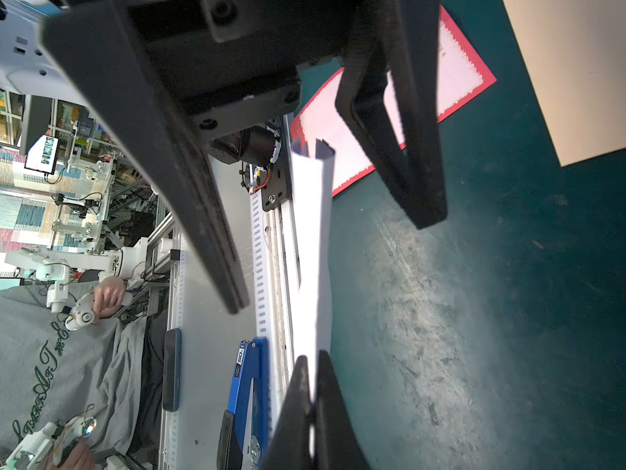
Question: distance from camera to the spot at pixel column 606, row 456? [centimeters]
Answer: Estimated at 17.0 centimeters.

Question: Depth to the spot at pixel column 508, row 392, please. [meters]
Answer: About 0.205 meters from the camera.

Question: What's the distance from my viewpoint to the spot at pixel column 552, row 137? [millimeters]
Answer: Maybe 200 millimeters.

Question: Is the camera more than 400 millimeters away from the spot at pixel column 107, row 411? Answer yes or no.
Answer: Yes.

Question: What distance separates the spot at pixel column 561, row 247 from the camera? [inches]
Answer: 7.6 inches, roughly.

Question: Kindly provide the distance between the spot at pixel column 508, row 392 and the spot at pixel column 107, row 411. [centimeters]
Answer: It's about 101.6 centimeters.

